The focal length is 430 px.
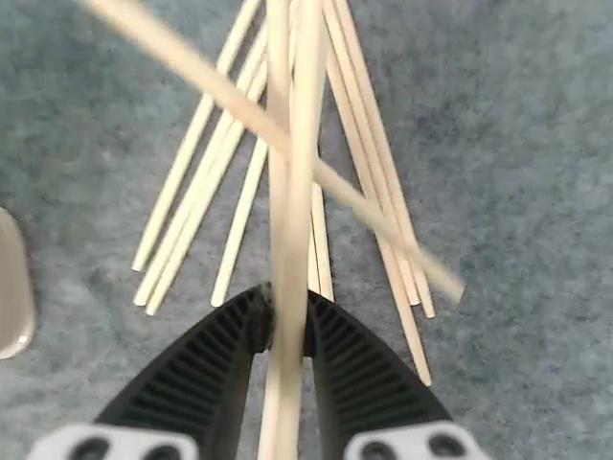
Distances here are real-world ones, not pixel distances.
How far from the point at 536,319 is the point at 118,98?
0.222 m

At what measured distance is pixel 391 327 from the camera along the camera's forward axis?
0.681 ft

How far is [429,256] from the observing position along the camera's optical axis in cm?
20.5

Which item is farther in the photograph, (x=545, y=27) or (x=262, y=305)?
(x=545, y=27)

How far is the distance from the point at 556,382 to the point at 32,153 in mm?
272

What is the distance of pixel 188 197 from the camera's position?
20.0cm

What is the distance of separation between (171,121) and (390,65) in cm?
10.4

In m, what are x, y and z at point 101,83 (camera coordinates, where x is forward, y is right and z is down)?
(0.202, -0.093, -0.066)

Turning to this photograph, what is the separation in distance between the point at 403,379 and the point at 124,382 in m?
0.167

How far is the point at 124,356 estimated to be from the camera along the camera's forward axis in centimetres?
21.1

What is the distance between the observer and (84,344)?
0.693 feet

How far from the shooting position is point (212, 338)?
10.5cm

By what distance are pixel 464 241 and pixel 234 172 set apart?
0.113 metres

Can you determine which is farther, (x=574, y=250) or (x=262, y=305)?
(x=574, y=250)

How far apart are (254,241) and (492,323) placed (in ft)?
0.393

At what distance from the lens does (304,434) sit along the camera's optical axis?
21.2 centimetres

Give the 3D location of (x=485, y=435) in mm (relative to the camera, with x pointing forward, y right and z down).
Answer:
(211, 89, 101)

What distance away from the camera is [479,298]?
206 millimetres

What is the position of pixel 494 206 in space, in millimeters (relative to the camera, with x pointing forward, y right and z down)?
(203, 90, -10)

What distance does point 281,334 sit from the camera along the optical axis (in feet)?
0.412
